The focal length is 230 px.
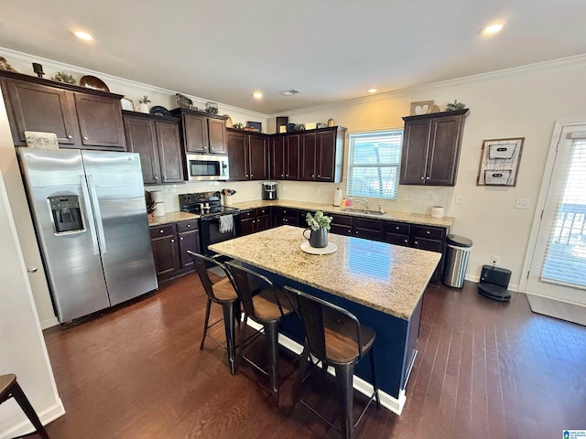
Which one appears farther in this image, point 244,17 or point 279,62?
point 279,62

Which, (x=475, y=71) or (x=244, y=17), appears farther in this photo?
(x=475, y=71)

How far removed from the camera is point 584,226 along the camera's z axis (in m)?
2.73

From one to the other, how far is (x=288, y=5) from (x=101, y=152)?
2286 millimetres

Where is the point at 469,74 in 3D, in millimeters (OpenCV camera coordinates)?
(2310, -1902, 3033)

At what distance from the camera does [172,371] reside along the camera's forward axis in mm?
1901

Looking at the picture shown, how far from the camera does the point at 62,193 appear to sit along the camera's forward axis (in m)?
2.24

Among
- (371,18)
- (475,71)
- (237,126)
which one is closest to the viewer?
(371,18)

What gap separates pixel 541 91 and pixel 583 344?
9.21ft

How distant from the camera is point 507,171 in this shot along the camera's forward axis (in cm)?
305

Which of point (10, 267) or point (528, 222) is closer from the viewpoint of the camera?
point (10, 267)

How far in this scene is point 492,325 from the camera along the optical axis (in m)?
2.48

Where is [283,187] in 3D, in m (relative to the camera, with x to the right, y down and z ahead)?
(-0.23, -0.77, 5.48)

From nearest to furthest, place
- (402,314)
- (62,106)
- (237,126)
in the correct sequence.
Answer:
(402,314) → (62,106) → (237,126)

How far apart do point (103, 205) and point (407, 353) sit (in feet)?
10.5

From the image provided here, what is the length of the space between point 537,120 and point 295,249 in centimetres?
341

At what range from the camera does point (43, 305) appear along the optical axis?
2391mm

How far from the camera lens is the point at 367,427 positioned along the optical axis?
1.48 metres

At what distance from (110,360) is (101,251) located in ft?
3.78

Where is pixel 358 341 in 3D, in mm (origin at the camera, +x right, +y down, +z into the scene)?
(337, 629, 1191)

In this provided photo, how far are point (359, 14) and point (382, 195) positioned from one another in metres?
2.83

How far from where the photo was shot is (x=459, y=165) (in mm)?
3379

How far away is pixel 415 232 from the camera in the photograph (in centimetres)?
336
